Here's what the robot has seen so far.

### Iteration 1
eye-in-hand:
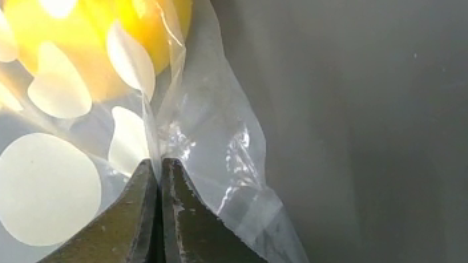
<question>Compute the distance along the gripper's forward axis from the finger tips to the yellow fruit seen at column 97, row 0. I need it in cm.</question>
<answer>about 5.0cm</answer>

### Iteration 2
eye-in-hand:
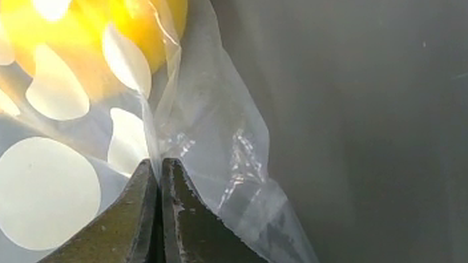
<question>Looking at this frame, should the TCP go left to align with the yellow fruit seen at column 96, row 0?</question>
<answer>yes</answer>
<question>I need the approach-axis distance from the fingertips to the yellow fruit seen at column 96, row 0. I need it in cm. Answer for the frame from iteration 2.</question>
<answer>about 4.6cm</answer>
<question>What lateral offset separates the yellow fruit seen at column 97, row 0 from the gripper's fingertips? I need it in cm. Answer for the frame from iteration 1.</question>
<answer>left 2.0cm</answer>
